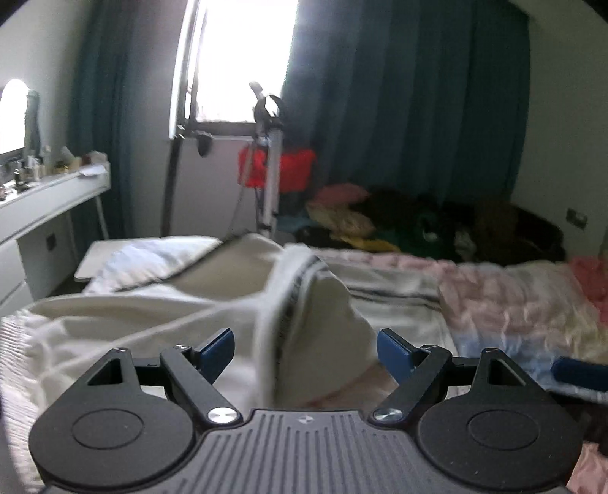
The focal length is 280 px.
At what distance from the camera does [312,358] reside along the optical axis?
324 millimetres

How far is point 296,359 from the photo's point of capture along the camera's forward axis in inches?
12.65

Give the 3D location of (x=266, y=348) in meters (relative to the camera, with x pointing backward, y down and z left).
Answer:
(-0.304, 0.092, 0.045)

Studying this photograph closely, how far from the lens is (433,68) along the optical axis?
1.234 m

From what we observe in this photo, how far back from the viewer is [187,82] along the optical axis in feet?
4.548

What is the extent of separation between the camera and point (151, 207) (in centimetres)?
162.2

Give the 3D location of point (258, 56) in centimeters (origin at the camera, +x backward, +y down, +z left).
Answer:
(-134.0, -125.5, 29.1)

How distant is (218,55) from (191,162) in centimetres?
71.6

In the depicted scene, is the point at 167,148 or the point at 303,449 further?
the point at 167,148

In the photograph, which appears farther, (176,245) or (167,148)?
(167,148)

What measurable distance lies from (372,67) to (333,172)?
2.202 feet

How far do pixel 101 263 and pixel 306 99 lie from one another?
4.223 feet

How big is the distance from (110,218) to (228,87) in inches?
43.95

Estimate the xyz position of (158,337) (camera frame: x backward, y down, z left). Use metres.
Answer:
(-0.317, 0.091, 0.189)

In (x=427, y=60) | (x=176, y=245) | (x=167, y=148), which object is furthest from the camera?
(x=167, y=148)

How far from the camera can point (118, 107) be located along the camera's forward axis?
1.244 m

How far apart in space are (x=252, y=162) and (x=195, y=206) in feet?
2.262

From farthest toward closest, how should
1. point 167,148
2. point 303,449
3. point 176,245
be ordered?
1. point 167,148
2. point 176,245
3. point 303,449

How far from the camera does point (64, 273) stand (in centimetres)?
136.1

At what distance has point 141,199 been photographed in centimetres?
159.6

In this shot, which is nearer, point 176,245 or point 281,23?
point 176,245

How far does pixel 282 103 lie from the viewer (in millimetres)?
1260

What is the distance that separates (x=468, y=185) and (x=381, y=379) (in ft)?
5.439
